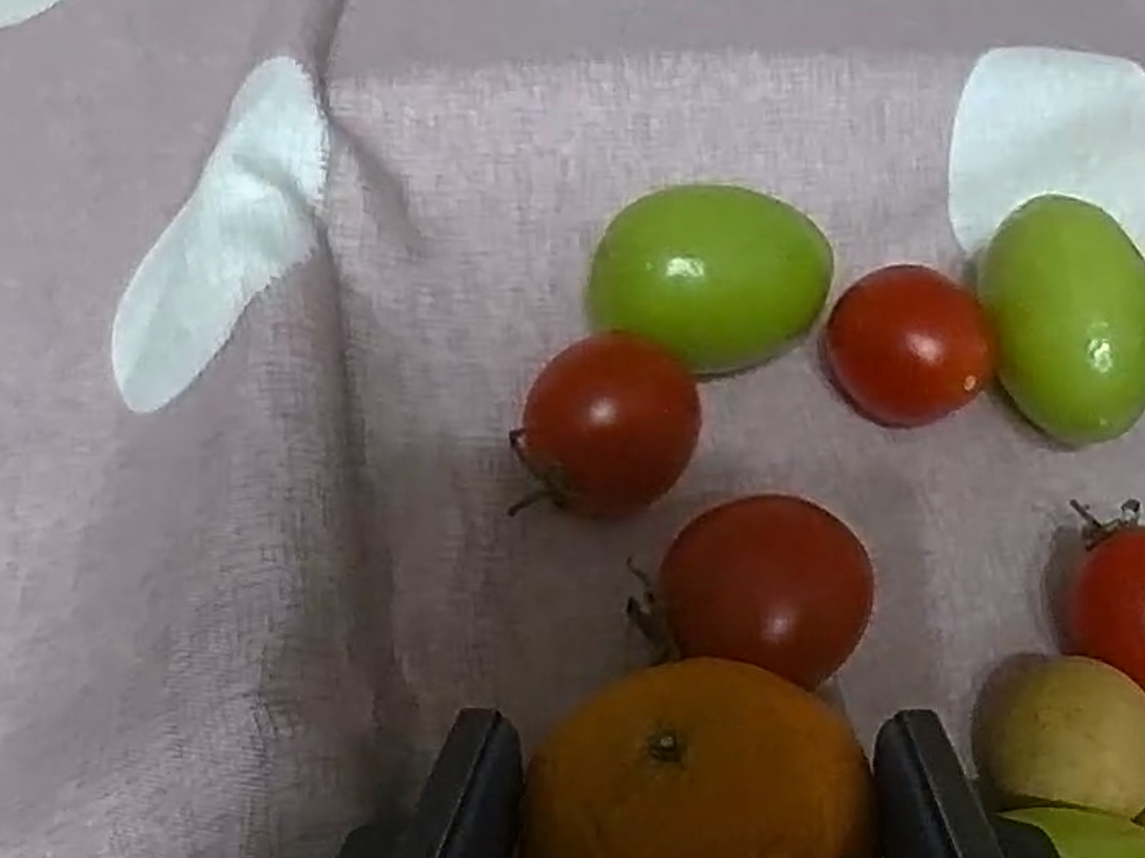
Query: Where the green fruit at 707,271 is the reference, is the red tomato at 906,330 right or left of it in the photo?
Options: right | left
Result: right
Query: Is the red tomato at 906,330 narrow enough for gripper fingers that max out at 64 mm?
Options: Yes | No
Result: Yes
